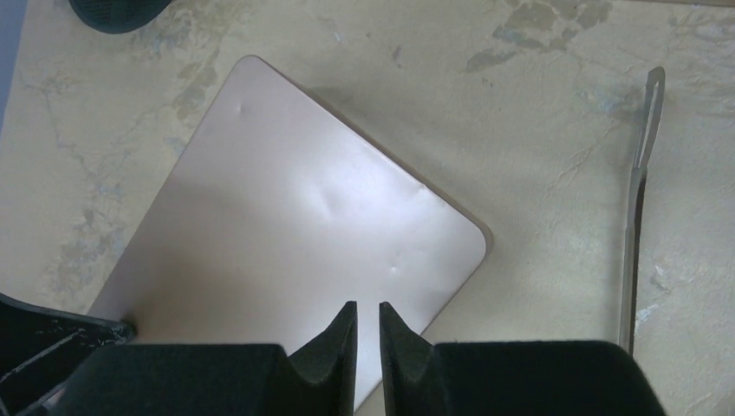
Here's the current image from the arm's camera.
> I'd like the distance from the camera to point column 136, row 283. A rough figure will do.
About 11 inches.
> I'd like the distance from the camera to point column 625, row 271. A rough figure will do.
About 9 inches.
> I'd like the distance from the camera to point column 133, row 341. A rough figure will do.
About 11 inches.
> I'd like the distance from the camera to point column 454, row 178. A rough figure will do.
About 10 inches.
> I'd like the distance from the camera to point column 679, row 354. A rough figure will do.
About 8 inches.
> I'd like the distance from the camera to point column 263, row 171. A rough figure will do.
About 9 inches.
